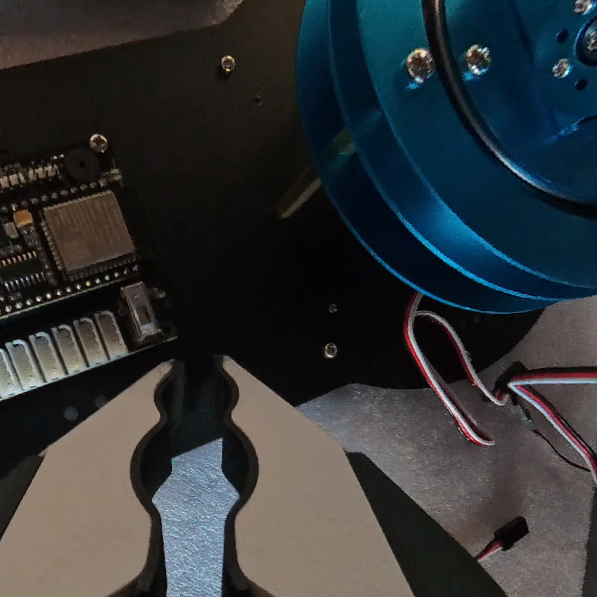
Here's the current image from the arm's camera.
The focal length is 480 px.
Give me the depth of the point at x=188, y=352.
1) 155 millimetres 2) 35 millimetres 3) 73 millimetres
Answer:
1
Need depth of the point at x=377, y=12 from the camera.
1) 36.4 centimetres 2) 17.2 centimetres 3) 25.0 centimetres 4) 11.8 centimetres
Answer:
4
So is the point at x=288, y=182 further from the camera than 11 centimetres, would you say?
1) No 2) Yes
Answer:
2
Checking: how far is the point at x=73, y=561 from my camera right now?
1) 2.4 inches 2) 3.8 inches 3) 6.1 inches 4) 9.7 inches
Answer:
1
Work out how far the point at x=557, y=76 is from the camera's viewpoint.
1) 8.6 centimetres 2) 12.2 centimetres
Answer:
2
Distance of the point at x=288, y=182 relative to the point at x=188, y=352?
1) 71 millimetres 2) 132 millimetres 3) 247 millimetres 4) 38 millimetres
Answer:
1
